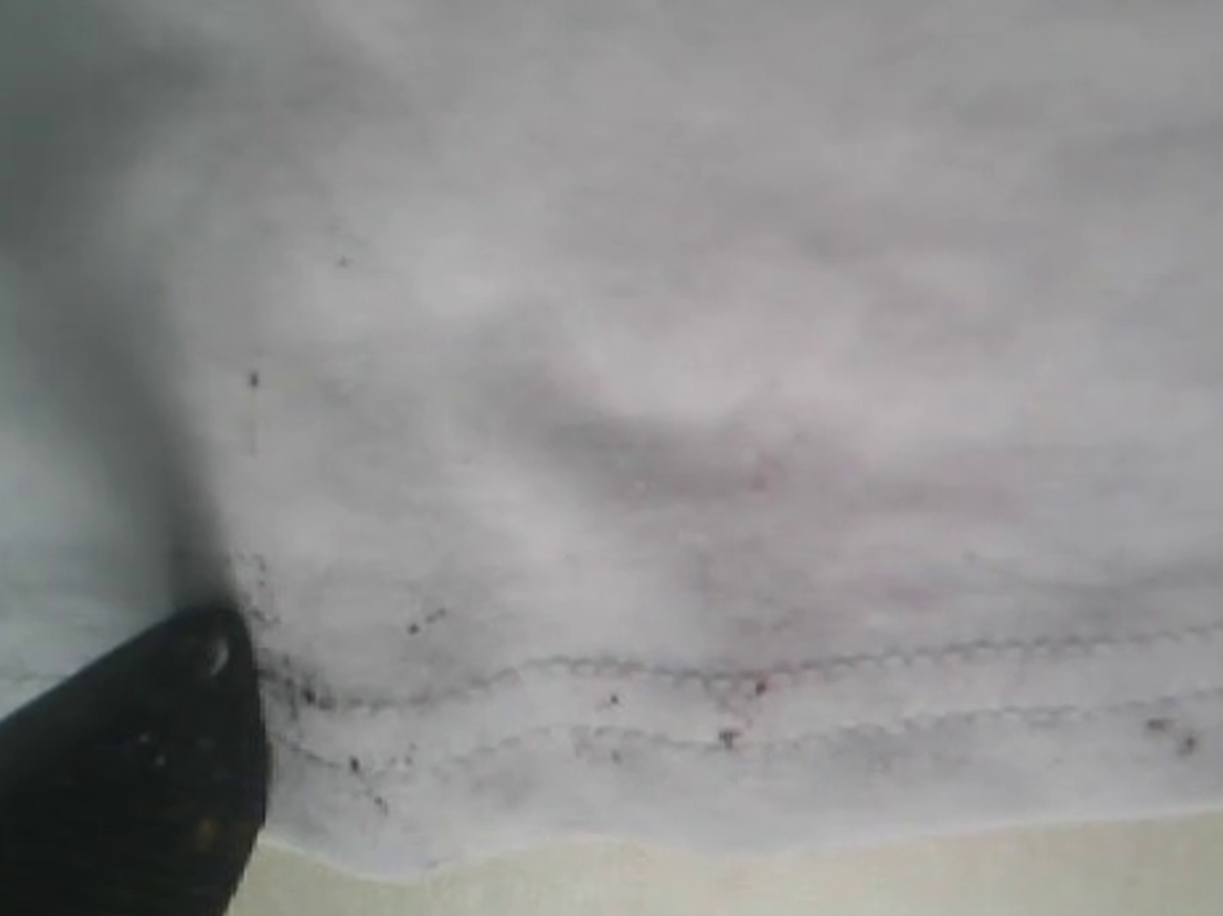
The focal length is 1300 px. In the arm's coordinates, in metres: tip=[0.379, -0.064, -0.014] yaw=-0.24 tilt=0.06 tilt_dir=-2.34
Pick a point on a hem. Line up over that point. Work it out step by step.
Hem: pixel (778, 712)
Where the gripper would land: (790, 693)
Gap right in the picture ≈ 0.000 m
Gap up in the picture ≈ -0.002 m
Picture right, in the arm's axes = (cos(yaw), sin(yaw)) = (cos(-0.24), sin(-0.24)) = (0.971, -0.238)
Picture up, in the arm's axes = (-sin(yaw), cos(yaw)) = (0.238, 0.971)
Move = gap right × picture right + gap up × picture up = 0.000 × (0.971, -0.238) + (-0.002) × (0.238, 0.971) = (0.000, -0.002) m
Goal = tip + move = (0.379, -0.064) + (0.000, -0.002) = (0.379, -0.066) m
Distance to move = √(0.000² + (-0.002)²) = 0.002 m
Already lined up (within 0.02 m)? 0.002 < 0.02, so yes
